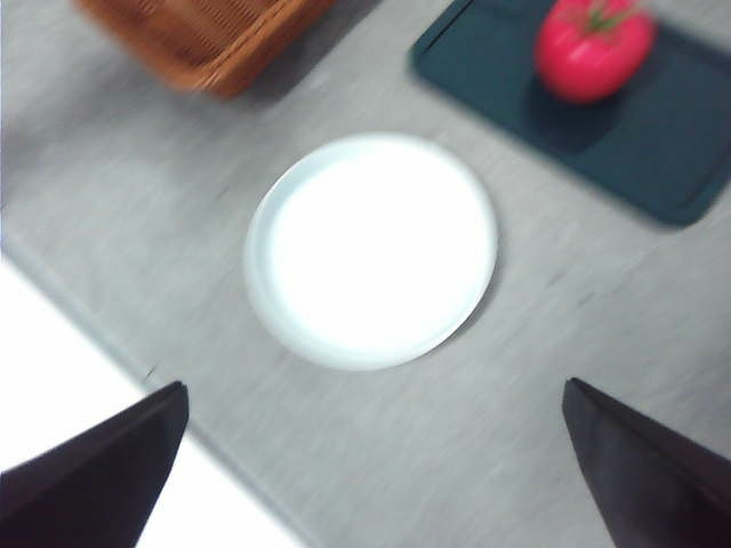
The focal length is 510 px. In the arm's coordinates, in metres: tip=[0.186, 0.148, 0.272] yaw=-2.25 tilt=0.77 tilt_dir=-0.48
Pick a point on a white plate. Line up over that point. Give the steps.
White plate: at (371, 250)
Where the gripper would land: (438, 451)
Offset right in the image ≈ -0.046 m
Offset up in the image ≈ 0.146 m
Image right, in the arm's axes = (cos(yaw), sin(yaw)) = (cos(-2.25), sin(-2.25)) = (-0.628, -0.778)
Image up, in the arm's axes = (-sin(yaw), cos(yaw)) = (0.778, -0.628)
Move = offset right · image right + offset up · image up = -0.046 · (-0.628, -0.778) + 0.146 · (0.778, -0.628) = (0.142, -0.056) m
Target = tip + move = (0.186, 0.148) + (0.142, -0.056) = (0.328, 0.092) m
Length of the move = √(0.142² + (-0.056)²) = 0.153 m
Lined up already (within 0.02 m)? 0.153 ≥ 0.02, so no
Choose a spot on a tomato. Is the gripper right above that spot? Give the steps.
Tomato: at (595, 42)
Where the gripper would land: (438, 451)
Offset right in the image ≈ 0.121 m
Offset up in the image ≈ 0.265 m
Image right, in the arm's axes = (cos(yaw), sin(yaw)) = (cos(-2.25), sin(-2.25)) = (-0.628, -0.778)
Image up, in the arm's axes = (-sin(yaw), cos(yaw)) = (0.778, -0.628)
Move = offset right · image right + offset up · image up = 0.121 · (-0.628, -0.778) + 0.265 · (0.778, -0.628) = (0.130, -0.261) m
Target = tip + move = (0.186, 0.148) + (0.130, -0.261) = (0.316, -0.113) m
Length of the move = √(0.130² + (-0.261)²) = 0.292 m
Lined up (within 0.02 m)? 0.292 ≥ 0.02, so no
